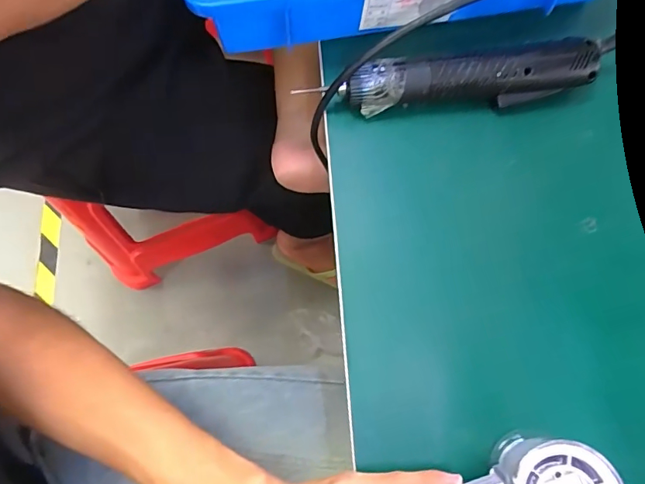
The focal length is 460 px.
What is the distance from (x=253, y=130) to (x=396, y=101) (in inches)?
10.78

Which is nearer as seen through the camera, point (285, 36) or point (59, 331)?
point (59, 331)

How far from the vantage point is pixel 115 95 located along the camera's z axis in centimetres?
46.6

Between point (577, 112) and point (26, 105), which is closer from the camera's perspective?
point (577, 112)

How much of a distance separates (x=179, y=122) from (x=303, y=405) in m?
0.347

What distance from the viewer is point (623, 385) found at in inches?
13.36

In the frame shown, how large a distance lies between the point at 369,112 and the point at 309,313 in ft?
2.368

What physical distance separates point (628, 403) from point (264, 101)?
49.0 centimetres

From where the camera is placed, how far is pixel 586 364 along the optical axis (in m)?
0.351

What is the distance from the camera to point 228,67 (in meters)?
0.545

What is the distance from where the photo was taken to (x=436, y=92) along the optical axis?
36.0 centimetres

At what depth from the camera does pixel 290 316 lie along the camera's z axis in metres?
1.039

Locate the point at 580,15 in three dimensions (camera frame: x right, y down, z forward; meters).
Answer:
(0.224, -0.197, 0.396)

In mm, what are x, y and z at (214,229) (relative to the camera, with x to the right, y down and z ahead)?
(-230, -26, 970)

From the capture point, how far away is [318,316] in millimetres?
1027

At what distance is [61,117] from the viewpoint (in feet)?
1.460

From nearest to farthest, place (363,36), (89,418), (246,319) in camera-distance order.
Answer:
(89,418) < (363,36) < (246,319)

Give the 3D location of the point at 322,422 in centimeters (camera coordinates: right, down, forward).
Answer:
(0.0, 17.4, 44.0)

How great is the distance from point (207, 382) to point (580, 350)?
34.2 cm

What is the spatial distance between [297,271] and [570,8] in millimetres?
788

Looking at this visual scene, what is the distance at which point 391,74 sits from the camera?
13.80 inches

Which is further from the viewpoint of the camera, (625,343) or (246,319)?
(246,319)

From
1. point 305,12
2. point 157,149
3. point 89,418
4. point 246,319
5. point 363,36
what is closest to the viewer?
point 89,418
